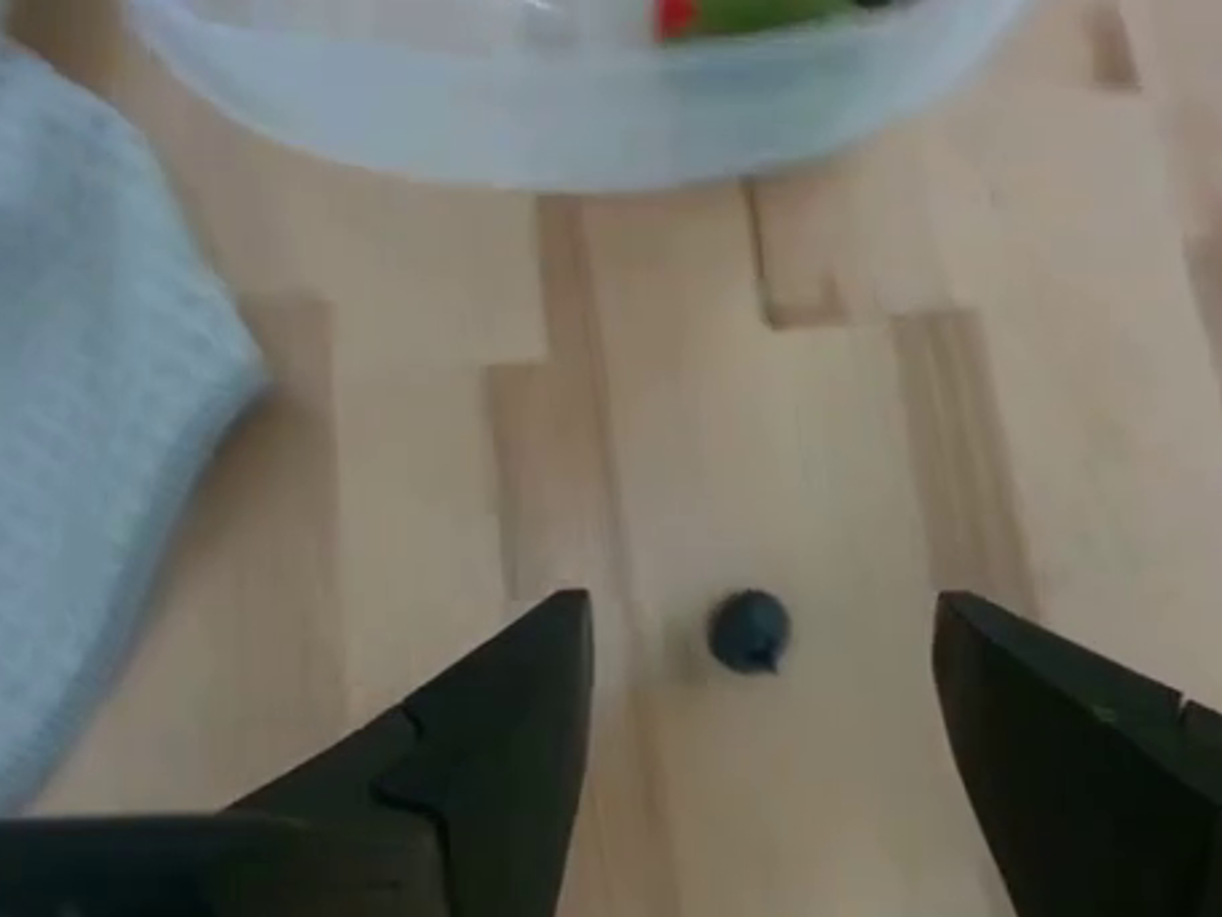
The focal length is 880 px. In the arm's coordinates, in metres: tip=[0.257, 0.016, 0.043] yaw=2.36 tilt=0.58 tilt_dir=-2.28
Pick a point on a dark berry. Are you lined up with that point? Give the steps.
Dark berry: pixel (749, 631)
Where the gripper would land: (773, 645)
Error right in the picture ≈ -0.005 m
Error up in the picture ≈ 0.002 m
Picture right, in the arm's axes = (cos(yaw), sin(yaw)) = (cos(2.36), sin(2.36)) = (-0.710, 0.704)
Picture up, in the arm's axes = (-sin(yaw), cos(yaw)) = (-0.704, -0.710)
Move = error right × picture right + error up × picture up = -0.005 × (-0.710, 0.704) + 0.002 × (-0.704, -0.710) = (0.002, -0.005) m
Target = tip + move = (0.257, 0.016) + (0.002, -0.005) = (0.259, 0.011) m
Length of the move = √(0.002² + (-0.005)²) = 0.005 m
Lined up (within 0.02 m)? 0.005 < 0.02, so yes
